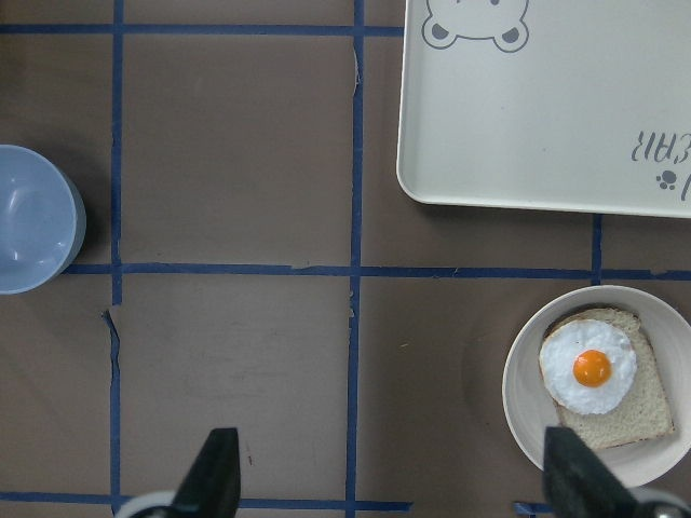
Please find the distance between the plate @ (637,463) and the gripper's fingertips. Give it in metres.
0.446 m.
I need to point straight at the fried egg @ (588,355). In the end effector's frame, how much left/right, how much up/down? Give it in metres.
Right by 0.212 m, then down by 0.067 m.
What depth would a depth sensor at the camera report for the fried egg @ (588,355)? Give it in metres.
0.473 m.
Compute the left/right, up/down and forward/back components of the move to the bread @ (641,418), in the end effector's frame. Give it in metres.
Right by 0.269 m, then down by 0.130 m, then forward by 0.312 m.
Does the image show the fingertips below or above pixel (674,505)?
Above.
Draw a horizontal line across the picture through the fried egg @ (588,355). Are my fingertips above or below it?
Below.
